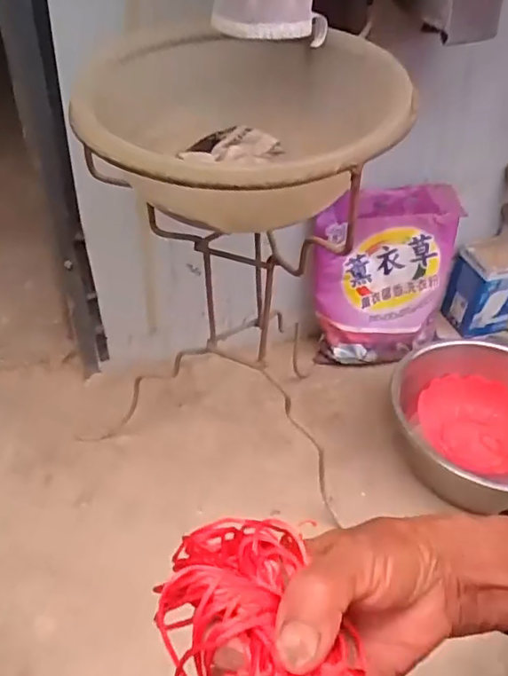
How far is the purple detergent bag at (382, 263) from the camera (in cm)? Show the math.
Opposite edges: (388, 188), (388, 362)
Real span ≈ 32.1 cm
Span in pixels = 362 − 188 = 174 px
Focal length ≈ 580 px
Distance from the camera = focal length × real span / span in pixels = 580 × 32.1 / 174 = 107.0 cm
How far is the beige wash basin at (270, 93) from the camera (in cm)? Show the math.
Opposite edges: (69, 110), (412, 126)
Real span ≈ 37.1 cm
Span in pixels = √((412 − 69)² + (126 − 110)²) = 343 px
Distance from the camera = focal length × real span / span in pixels = 580 × 37.1 / 343 = 62.7 cm
